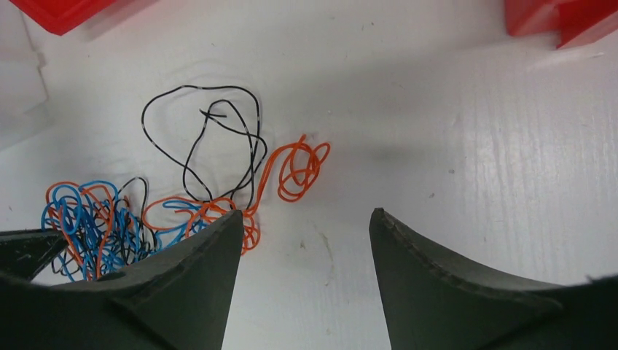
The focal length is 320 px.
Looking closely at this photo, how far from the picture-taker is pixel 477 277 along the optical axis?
0.231 ft

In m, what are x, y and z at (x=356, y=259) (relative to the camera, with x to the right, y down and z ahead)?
(0.029, 0.051, 0.196)

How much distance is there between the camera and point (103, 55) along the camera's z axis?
0.245 metres

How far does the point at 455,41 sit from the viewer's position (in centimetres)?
16.4

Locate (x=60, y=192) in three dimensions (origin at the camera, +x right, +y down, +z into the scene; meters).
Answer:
(-0.221, 0.013, 0.277)

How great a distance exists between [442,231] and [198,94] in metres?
0.182

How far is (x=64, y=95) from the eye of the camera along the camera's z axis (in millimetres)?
265

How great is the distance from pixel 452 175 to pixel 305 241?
9.8 centimetres

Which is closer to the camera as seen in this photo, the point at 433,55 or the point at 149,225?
the point at 433,55

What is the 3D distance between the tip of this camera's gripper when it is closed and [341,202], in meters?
0.050

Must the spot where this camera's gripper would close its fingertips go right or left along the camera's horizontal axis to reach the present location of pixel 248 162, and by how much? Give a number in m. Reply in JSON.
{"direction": "left", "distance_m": 0.040}

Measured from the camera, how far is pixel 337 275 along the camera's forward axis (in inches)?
7.94

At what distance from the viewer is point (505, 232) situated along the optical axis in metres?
0.166

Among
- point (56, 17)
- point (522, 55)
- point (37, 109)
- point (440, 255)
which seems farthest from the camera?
point (37, 109)

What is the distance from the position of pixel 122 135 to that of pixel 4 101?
0.284 ft

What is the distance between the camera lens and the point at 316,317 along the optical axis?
0.210 m

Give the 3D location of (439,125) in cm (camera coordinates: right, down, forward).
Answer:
(7.1, -2.9, 17.1)

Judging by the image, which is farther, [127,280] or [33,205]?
[33,205]

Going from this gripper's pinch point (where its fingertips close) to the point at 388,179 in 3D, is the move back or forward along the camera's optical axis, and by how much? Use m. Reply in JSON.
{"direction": "forward", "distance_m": 0.034}

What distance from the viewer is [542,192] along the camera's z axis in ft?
0.521

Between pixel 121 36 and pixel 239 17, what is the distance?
0.103m

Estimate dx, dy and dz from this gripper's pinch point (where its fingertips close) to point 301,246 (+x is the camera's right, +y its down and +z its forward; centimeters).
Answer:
(-0.4, 2.7, 5.8)

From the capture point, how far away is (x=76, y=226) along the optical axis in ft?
0.699

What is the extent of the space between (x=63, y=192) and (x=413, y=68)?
0.302m

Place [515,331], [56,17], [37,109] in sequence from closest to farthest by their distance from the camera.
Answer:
[515,331] → [56,17] → [37,109]

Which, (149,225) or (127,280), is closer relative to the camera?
(127,280)

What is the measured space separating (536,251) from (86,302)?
0.631ft
